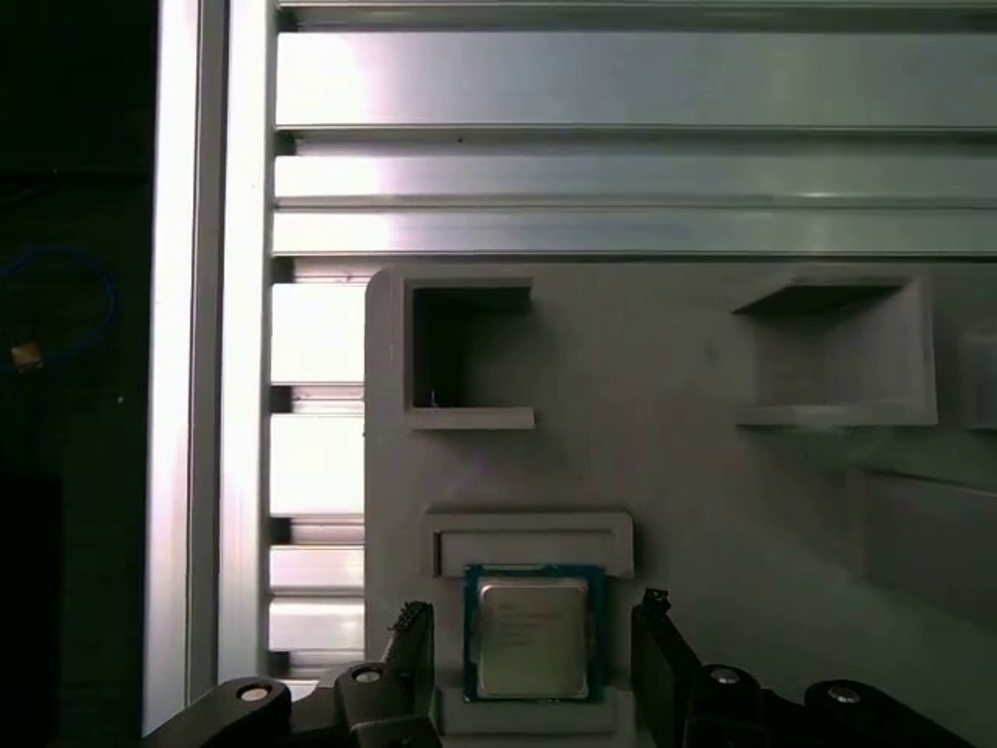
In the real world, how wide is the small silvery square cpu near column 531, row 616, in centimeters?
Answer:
3.7 centimeters
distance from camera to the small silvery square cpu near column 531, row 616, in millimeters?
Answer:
165 millimeters
